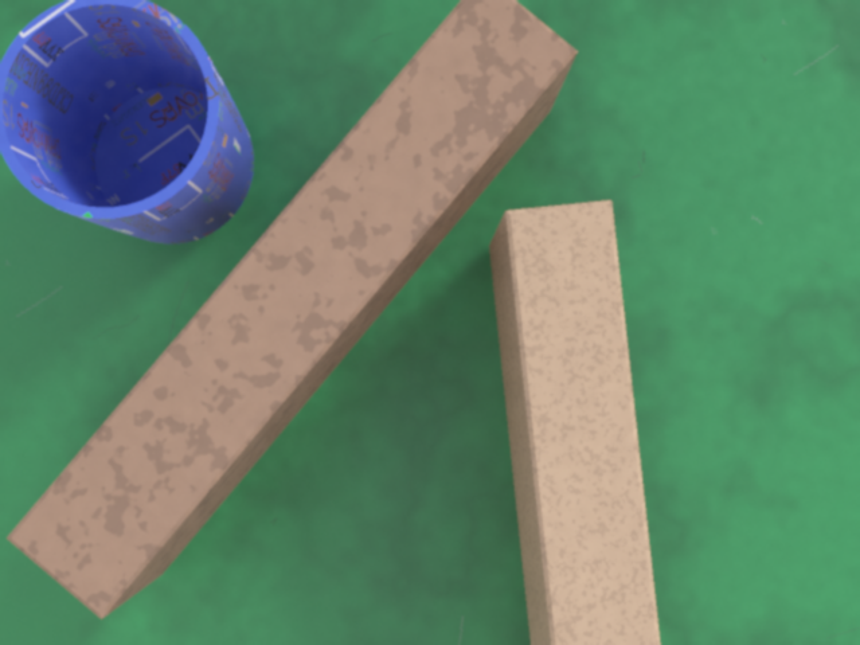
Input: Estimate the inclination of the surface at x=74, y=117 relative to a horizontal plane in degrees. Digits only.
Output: 88
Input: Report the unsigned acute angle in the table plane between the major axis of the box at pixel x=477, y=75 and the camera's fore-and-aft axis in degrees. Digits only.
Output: 36
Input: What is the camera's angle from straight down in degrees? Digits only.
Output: 3
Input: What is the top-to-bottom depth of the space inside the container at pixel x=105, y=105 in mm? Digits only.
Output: 58
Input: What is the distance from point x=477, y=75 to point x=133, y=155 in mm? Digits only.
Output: 96
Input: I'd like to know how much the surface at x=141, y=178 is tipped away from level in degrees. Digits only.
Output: 0
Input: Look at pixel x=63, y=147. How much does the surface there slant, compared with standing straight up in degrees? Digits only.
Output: 2
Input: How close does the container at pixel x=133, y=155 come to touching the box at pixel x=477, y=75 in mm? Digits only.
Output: 16
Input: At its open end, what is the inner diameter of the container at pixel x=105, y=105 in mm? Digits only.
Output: 39
